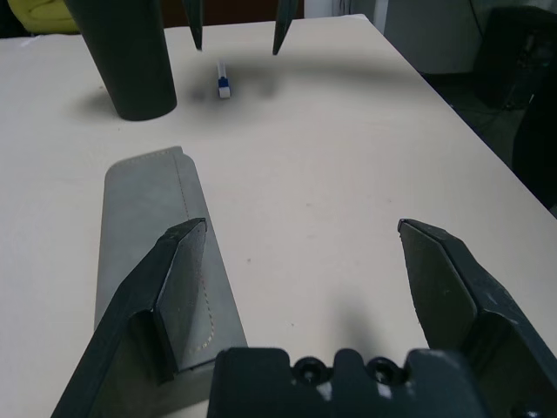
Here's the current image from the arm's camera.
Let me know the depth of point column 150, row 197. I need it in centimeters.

Its depth is about 19.3 centimeters.

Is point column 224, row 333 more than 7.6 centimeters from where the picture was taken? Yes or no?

Yes

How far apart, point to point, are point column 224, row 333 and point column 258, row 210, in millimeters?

About 98 millimeters.

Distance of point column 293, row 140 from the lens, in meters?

It's roughly 0.281 meters from the lens.

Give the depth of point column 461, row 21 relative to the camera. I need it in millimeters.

It's about 1792 millimeters away.

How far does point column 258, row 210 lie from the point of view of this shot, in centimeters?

I'd say 21.8 centimeters.

